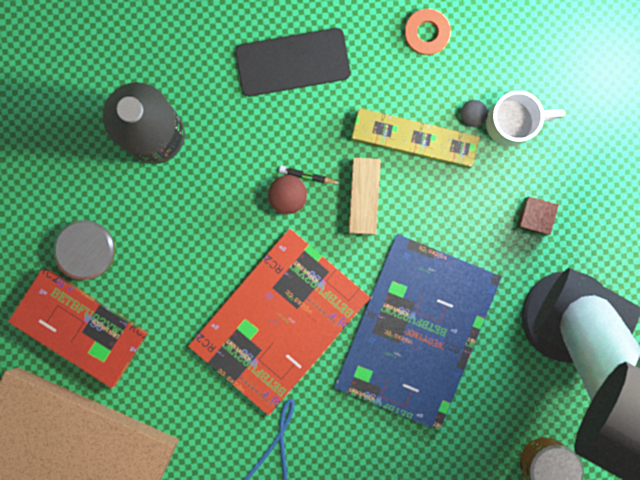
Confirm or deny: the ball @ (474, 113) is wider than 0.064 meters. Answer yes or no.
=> no
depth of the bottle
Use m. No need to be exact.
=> Somewhere near 1.8 meters.
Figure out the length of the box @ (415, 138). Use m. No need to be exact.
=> around 0.2 meters
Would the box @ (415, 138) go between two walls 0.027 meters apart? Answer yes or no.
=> no
